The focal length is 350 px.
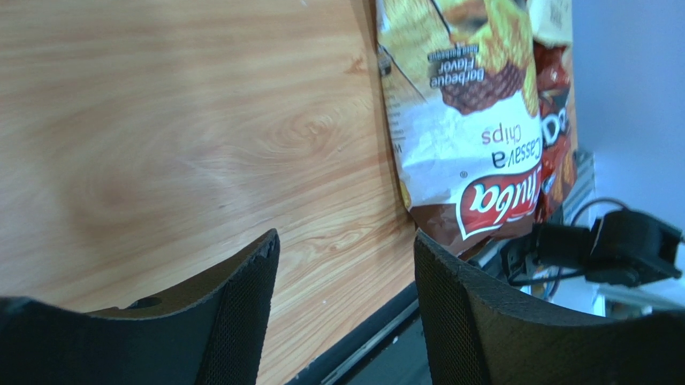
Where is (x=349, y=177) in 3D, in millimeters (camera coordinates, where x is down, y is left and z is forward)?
(-15, -1, 276)

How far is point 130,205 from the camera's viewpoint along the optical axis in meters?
0.180

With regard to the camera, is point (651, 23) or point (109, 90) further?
point (651, 23)

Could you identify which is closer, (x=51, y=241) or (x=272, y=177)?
(x=51, y=241)

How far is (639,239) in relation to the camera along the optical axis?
1.283 ft

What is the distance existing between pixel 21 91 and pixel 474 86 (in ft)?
0.853

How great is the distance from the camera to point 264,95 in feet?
0.738

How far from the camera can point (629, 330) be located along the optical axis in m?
0.040

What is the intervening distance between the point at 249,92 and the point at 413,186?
0.478ft

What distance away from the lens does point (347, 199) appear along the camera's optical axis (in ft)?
0.905

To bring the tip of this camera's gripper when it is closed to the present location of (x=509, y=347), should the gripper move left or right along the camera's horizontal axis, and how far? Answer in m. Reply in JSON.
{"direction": "right", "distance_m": 0.029}

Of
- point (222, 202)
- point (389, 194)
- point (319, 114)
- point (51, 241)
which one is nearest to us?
point (51, 241)

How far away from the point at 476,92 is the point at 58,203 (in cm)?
26.1

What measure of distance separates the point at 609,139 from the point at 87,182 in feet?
2.588

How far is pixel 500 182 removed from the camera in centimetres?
26.9

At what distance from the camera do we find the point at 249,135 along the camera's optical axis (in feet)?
0.721

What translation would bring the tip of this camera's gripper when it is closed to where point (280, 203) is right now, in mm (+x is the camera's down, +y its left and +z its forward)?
(-13, 45, 88)

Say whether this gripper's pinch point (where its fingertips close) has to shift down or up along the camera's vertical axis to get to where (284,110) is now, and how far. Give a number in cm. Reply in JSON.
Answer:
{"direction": "up", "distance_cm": 7.7}

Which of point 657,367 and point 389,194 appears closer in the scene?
point 657,367

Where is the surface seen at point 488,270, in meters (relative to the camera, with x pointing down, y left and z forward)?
(0.092, -0.174, 0.426)

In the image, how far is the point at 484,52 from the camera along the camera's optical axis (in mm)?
249

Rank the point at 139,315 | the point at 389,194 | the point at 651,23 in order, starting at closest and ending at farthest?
the point at 139,315 < the point at 389,194 < the point at 651,23

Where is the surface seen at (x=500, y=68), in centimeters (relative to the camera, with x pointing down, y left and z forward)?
(-9.4, -11.3, 25.5)

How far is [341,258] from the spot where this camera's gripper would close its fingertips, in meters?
0.130

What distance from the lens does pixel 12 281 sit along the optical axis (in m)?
0.152

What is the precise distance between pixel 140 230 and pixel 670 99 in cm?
76.9

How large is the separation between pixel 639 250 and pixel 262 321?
44.4cm
